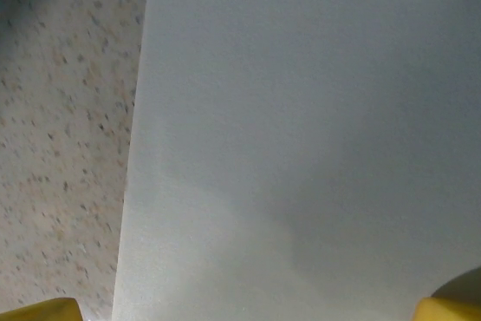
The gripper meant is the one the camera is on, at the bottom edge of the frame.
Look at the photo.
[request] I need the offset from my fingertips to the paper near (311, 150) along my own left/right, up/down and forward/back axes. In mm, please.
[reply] right: 18 mm, up: 40 mm and forward: 23 mm
